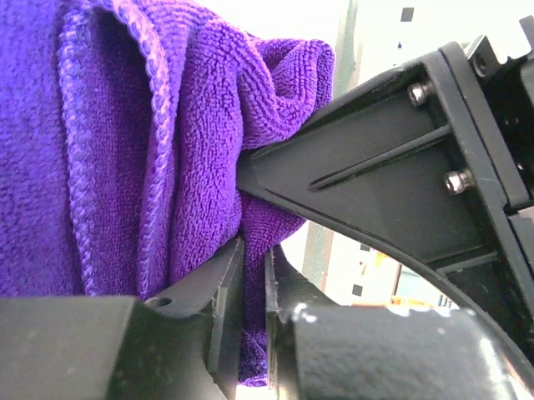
Is the purple towel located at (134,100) on the gripper's right or left side? Left.
camera to the purple towel distance pls Approximately 87 mm.
